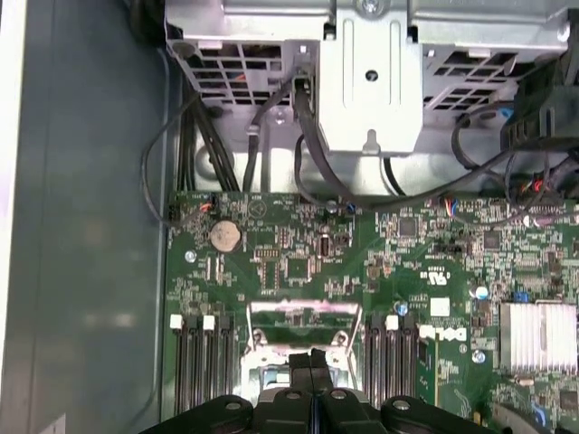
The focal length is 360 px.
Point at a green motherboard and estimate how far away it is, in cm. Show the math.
Location: (401, 293)
Edges: (166, 304), (514, 315)
Span in the image = √((514 − 166)² + (315 − 304)²) = 348 px
Actual span ≈ 22.9 cm
Distance = focal length × actual span ÷ span in the image = 360 × 22.9 ÷ 348 = 23.7 cm
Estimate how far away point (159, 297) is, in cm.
23.4
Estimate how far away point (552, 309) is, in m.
0.234
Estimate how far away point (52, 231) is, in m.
0.126
